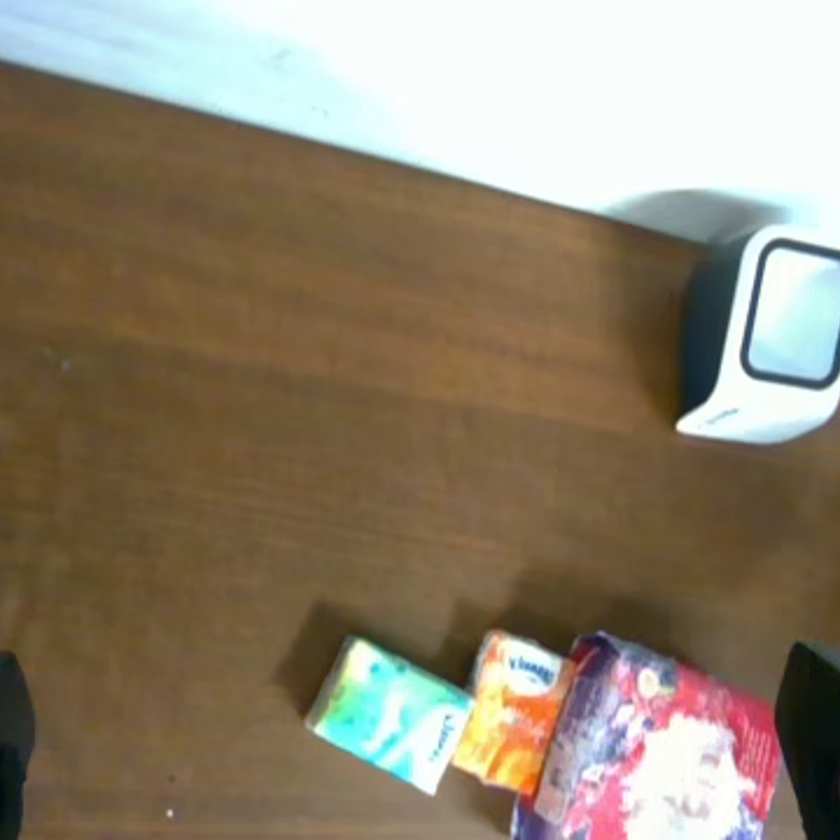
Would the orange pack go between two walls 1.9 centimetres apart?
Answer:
no
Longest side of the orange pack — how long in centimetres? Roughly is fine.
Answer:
8 centimetres
